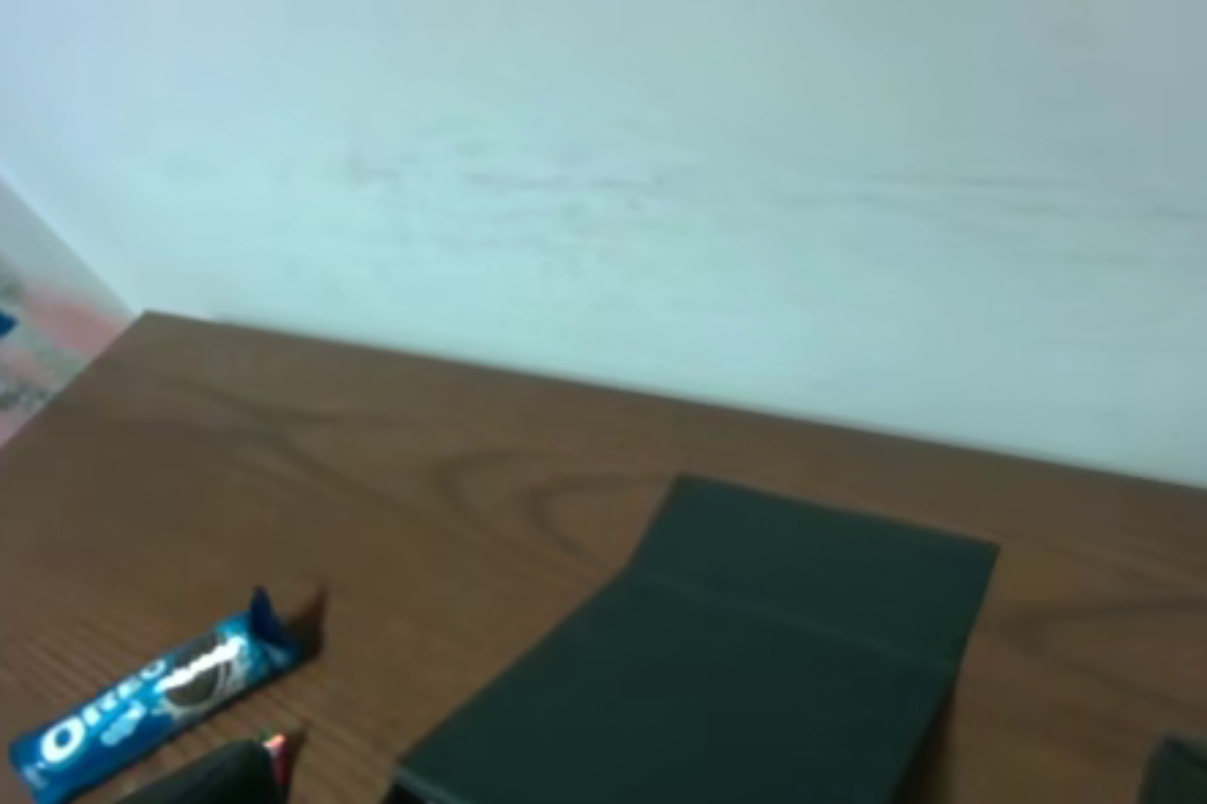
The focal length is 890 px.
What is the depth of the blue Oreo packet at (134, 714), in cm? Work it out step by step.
Actual size ~ 16.9 cm
Opposite edges: (28, 781), (283, 623)
Size in pixels = sqrt((283 - 28)**2 + (781 - 623)**2) = 300 px
Distance from the camera = focal length * actual size / size in pixels = 890 * 16.9 / 300 = 50.1 cm
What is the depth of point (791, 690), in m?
0.43
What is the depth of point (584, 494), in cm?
58.0
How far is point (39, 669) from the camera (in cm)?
62.6
